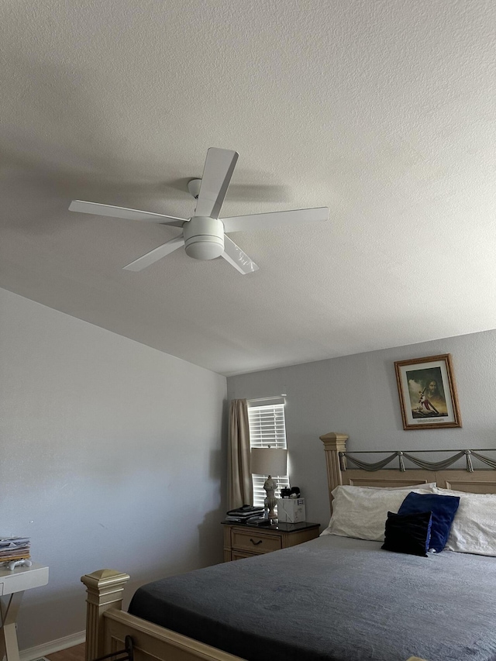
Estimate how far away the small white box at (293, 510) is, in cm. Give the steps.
Endpoints: (277, 510), (305, 510)
Real span ≈ 26.8 cm
Apparent span = 305 − 277 = 28 px
Focal length ≈ 460 px
Distance from the camera = focal length × real span ÷ apparent span = 460 × 26.8 ÷ 28 = 440.3 cm
